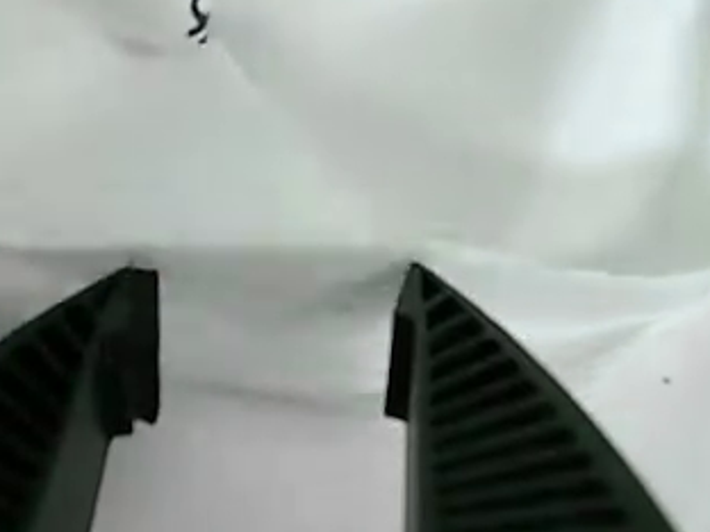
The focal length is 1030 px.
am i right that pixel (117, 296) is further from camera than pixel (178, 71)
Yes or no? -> no
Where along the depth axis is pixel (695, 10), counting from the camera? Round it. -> 16 cm
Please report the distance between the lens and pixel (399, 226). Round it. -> 16 cm
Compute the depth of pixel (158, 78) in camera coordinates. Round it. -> 15 cm
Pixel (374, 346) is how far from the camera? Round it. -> 16 cm
